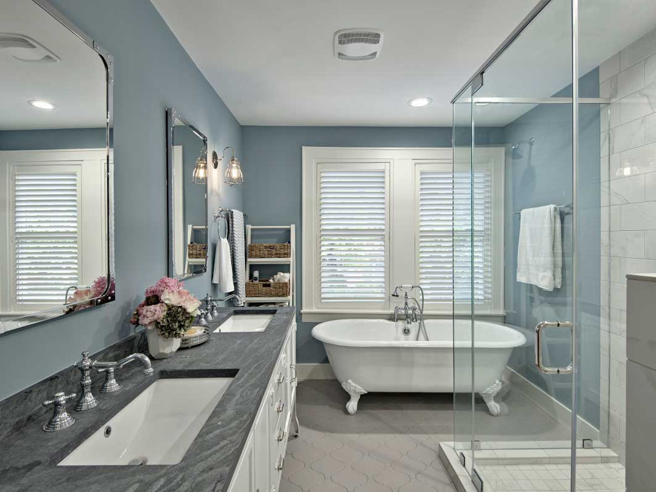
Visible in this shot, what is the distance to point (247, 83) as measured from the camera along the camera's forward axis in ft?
9.18

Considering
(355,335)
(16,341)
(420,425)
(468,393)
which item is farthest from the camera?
(355,335)

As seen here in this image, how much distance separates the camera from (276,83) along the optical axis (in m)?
2.81

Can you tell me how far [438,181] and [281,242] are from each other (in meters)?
1.75

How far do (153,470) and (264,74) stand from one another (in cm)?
250

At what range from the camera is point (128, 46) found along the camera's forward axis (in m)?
1.61

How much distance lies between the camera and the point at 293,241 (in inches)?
150

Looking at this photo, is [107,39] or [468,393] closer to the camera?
[107,39]

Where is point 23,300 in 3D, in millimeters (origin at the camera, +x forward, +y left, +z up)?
(1034, 846, -150)

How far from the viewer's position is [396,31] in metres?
2.12

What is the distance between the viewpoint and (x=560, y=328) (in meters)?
1.47

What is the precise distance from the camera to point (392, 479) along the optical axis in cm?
228

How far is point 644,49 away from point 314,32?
1.54 metres

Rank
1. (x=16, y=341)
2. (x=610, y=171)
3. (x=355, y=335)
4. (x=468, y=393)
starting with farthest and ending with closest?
(x=355, y=335) > (x=468, y=393) > (x=610, y=171) > (x=16, y=341)

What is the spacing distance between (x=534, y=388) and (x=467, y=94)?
1.63m

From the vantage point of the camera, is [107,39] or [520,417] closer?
[107,39]

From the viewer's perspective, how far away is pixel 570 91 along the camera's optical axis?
137 cm

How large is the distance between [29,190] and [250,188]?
9.47 feet

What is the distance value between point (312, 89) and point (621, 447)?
2.74 metres

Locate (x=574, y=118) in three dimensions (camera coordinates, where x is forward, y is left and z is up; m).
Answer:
(1.35, -0.87, 0.45)

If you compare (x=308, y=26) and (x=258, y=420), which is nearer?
(x=258, y=420)

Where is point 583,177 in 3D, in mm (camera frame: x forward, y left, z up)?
(1319, -877, 236)

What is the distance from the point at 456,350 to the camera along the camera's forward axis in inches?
95.8
